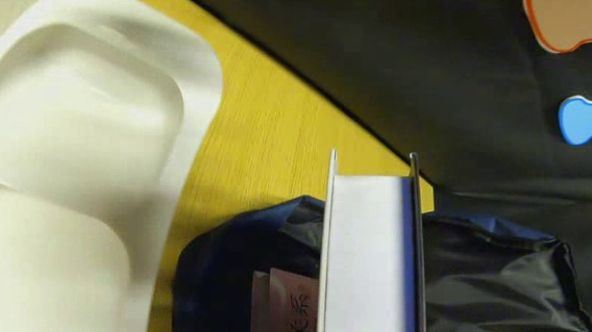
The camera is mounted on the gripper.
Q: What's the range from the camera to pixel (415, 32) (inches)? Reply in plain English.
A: Pixel (415, 32) appears at a camera distance of 12.6 inches.
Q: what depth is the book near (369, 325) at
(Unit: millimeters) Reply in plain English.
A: The distance between the lens and the book near (369, 325) is 101 millimeters.
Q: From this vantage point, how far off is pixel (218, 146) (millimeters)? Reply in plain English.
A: Pixel (218, 146) lies at roughly 359 millimeters from the camera.
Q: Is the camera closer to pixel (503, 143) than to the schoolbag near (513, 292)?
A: no
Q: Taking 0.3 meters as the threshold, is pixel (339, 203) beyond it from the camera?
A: no
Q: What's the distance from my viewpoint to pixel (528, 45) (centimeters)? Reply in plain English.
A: Along the camera's viewing axis, pixel (528, 45) is 28.6 centimeters out.
